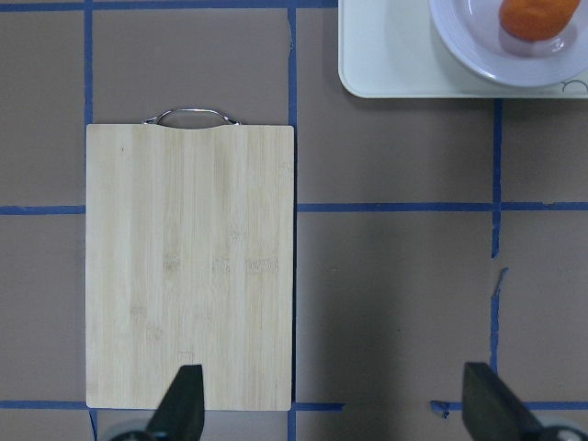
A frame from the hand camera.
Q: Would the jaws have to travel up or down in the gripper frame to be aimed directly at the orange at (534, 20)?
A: Up.
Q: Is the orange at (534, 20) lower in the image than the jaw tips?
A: No.
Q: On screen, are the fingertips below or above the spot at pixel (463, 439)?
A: Above.
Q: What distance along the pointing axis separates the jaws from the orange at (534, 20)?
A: 30.5 cm.
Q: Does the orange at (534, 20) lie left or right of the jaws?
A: Right.
